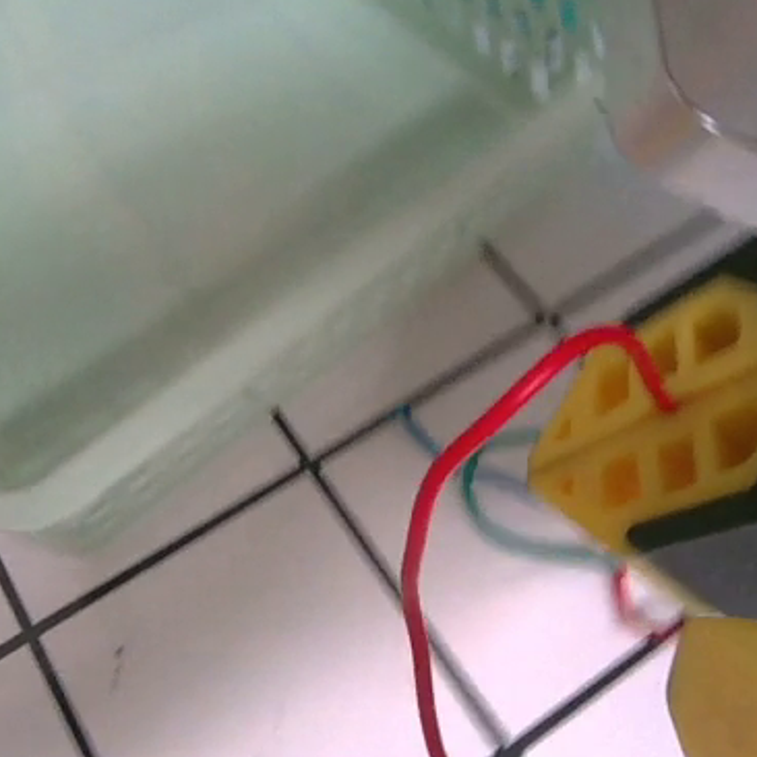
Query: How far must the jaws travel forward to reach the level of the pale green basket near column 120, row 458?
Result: Approx. 8.3 cm
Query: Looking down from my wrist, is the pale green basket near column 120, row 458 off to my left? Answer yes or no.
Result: Yes
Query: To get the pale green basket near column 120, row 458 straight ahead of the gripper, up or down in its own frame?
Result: Down
